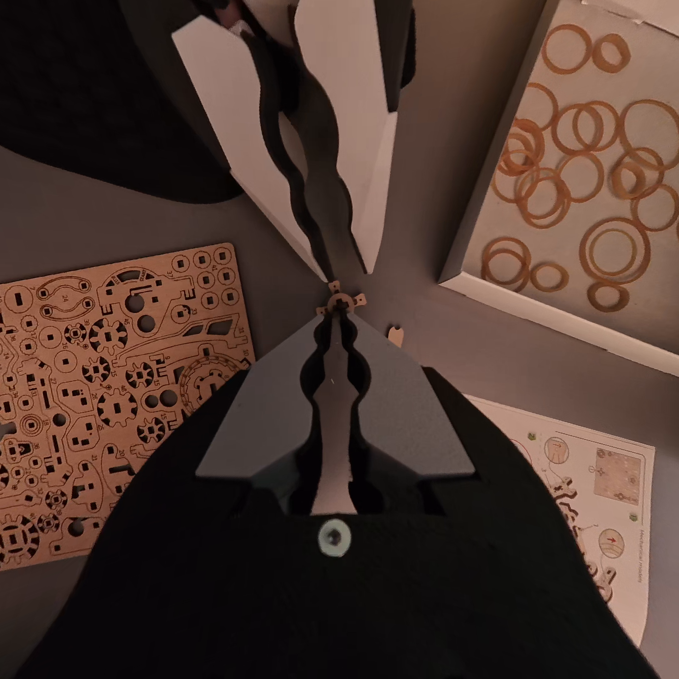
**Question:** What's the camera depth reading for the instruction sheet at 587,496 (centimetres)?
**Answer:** 16.7 centimeters

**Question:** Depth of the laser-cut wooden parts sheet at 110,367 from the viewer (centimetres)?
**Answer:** 16.8 centimeters

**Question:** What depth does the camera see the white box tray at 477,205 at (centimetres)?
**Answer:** 14.5 centimeters

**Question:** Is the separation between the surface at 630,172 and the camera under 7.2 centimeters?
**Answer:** no

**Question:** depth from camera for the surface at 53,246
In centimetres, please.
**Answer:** 16.7 centimeters

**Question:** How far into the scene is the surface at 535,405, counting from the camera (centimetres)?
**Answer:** 17.3 centimeters

